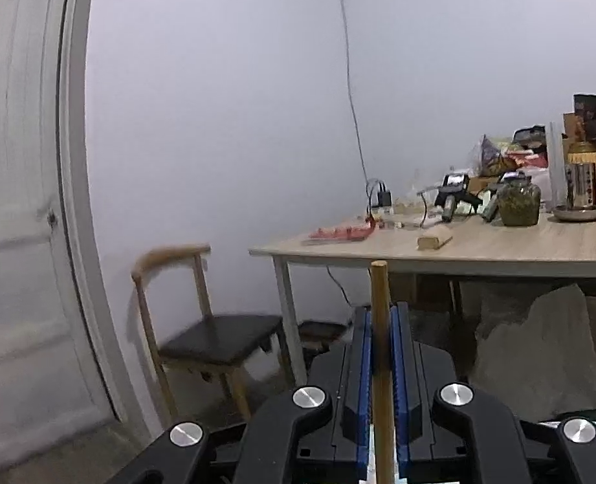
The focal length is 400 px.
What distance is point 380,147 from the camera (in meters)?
2.305

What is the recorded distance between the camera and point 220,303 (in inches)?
65.63

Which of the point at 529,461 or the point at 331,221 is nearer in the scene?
the point at 529,461

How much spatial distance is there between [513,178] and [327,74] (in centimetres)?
150.6

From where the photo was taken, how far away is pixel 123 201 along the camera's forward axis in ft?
4.395

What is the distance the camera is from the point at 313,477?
7.1 centimetres

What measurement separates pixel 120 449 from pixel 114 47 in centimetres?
150.2

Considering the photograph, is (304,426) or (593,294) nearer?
(304,426)

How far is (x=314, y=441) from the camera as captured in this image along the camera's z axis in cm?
7.4

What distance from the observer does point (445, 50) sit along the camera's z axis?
1.916 m

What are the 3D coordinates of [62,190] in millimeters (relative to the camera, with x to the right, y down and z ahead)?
(-953, -185, 1380)

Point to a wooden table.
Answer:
(512, 242)

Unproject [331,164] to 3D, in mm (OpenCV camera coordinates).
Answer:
(186, -442, 2230)

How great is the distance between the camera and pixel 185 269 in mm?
1543

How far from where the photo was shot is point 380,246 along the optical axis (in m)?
0.988

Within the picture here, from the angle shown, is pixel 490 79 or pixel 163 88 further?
pixel 490 79

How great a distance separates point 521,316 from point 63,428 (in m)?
1.858

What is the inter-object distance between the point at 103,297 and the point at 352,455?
1450 millimetres
